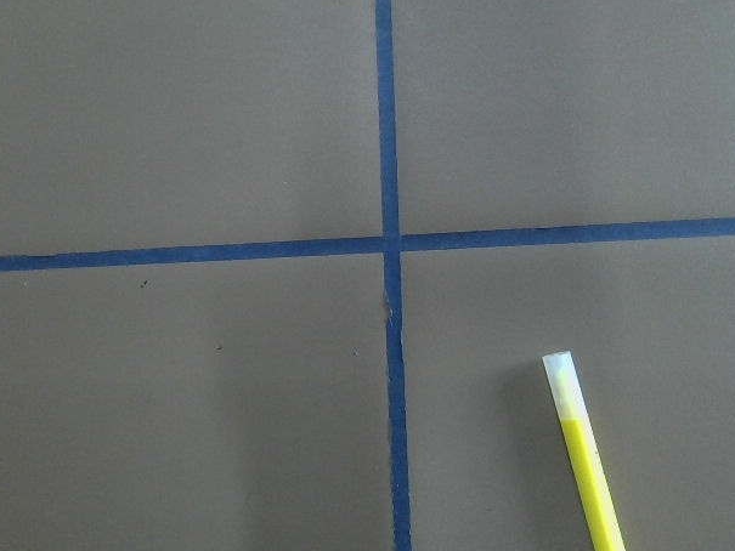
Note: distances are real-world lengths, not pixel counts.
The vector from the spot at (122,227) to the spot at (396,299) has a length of 18.5 cm.
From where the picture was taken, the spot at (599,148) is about 33.1 cm away.
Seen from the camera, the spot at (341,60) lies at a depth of 35.2 cm.
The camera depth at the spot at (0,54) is 38.1 cm.
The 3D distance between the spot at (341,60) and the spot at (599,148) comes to 16.6 cm.
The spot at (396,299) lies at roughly 34.0 cm from the camera.
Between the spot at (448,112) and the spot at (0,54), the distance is 31.0 cm.
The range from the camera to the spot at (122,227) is 36.3 cm.
